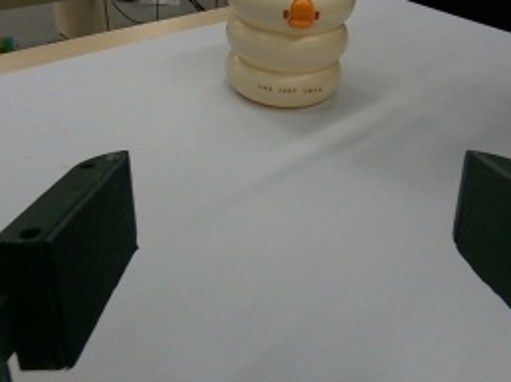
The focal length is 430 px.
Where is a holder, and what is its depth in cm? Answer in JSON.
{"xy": [292, 36], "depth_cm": 32.7}
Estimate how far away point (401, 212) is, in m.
0.271
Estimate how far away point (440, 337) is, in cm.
20.2
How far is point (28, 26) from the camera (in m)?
2.045
